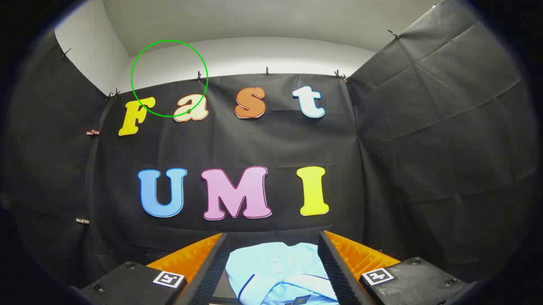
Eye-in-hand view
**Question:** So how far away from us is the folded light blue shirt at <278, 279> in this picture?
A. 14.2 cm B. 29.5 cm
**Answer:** B. 29.5 cm

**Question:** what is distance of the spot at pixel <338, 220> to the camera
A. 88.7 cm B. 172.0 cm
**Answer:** A. 88.7 cm

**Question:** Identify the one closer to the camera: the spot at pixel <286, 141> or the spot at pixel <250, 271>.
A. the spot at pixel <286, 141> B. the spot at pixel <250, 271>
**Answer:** B. the spot at pixel <250, 271>

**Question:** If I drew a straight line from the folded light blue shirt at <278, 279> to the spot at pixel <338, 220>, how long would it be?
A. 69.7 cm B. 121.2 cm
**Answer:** A. 69.7 cm

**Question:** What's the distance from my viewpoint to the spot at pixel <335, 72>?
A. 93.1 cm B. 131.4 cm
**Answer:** B. 131.4 cm

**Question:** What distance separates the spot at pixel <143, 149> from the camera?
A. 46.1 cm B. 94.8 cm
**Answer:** B. 94.8 cm

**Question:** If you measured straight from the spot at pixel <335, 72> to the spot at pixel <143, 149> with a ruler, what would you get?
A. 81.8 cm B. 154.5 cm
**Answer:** B. 154.5 cm

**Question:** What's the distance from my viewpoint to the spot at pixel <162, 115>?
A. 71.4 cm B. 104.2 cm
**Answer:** B. 104.2 cm

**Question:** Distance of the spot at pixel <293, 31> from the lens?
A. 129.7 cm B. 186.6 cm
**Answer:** B. 186.6 cm

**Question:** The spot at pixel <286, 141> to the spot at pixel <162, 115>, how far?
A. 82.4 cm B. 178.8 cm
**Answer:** A. 82.4 cm

